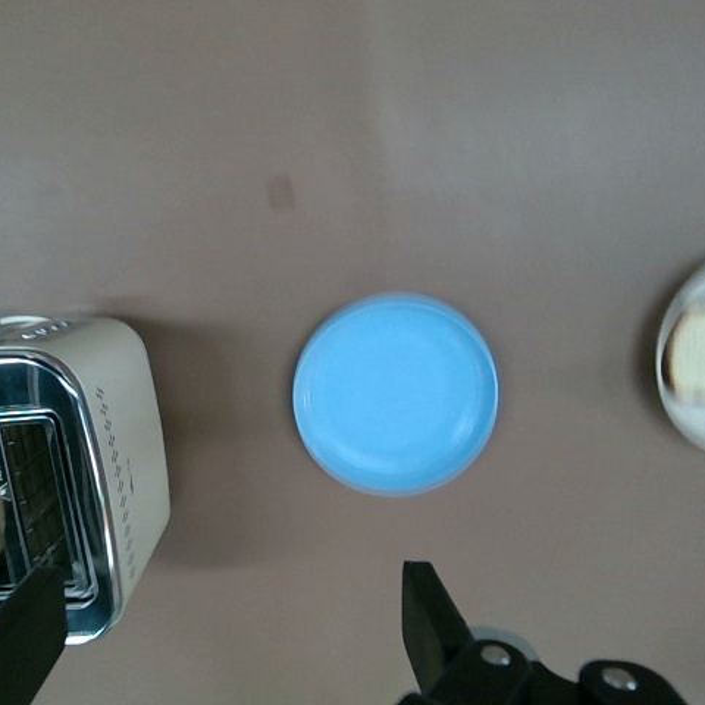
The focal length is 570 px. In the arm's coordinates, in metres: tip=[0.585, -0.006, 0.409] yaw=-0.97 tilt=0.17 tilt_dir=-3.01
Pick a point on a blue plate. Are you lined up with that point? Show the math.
Blue plate: pixel (394, 397)
Going straight down, the gripper lands at: (295, 318)
Error right in the picture ~ 0.099 m
Error up in the picture ~ -0.079 m
Picture right, in the arm's axes = (cos(yaw), sin(yaw)) = (cos(-0.97), sin(-0.97)) = (0.565, -0.825)
Picture up, in the arm's axes = (-sin(yaw), cos(yaw)) = (0.825, 0.565)
Move = error right * picture right + error up * picture up = 0.099 * (0.565, -0.825) + (-0.079) * (0.825, 0.565) = (-0.009, -0.126) m
Goal = tip + move = (0.585, -0.006) + (-0.009, -0.126) = (0.576, -0.132) m
Distance to move = sqrt((-0.009)**2 + (-0.126)**2) = 0.126 m
Lined up (within 0.02 m)? 0.126 >= 0.02, so no
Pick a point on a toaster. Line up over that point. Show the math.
Toaster: pixel (58, 400)
Going straight down, the gripper lands at: (295, 318)
Error right in the picture ~ -0.165 m
Error up in the picture ~ -0.024 m
Picture right, in the arm's axes = (cos(yaw), sin(yaw)) = (cos(-0.97), sin(-0.97)) = (0.565, -0.825)
Picture up, in the arm's axes = (-sin(yaw), cos(yaw)) = (0.825, 0.565)
Move = error right * picture right + error up * picture up = -0.165 * (0.565, -0.825) + (-0.024) * (0.825, 0.565) = (-0.113, 0.123) m
Goal = tip + move = (0.585, -0.006) + (-0.113, 0.123) = (0.472, 0.117) m
Distance to move = sqrt((-0.113)**2 + 0.123**2) = 0.167 m
Already lined up (within 0.02 m)? 0.167 >= 0.02, so no
